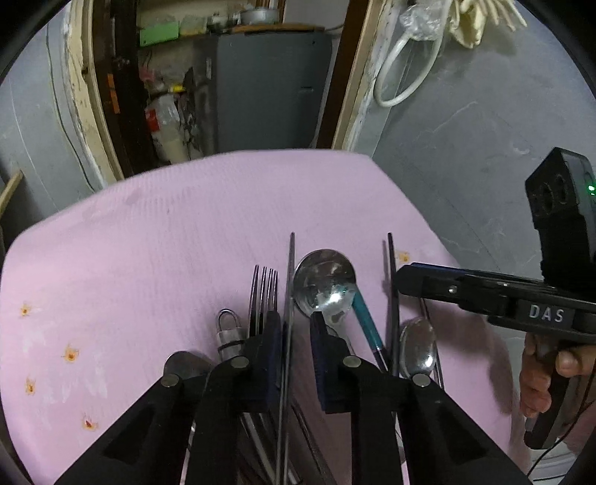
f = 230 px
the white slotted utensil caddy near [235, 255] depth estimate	white slotted utensil caddy not visible
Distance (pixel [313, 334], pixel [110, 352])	5 in
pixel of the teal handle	[367, 325]
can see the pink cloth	yes
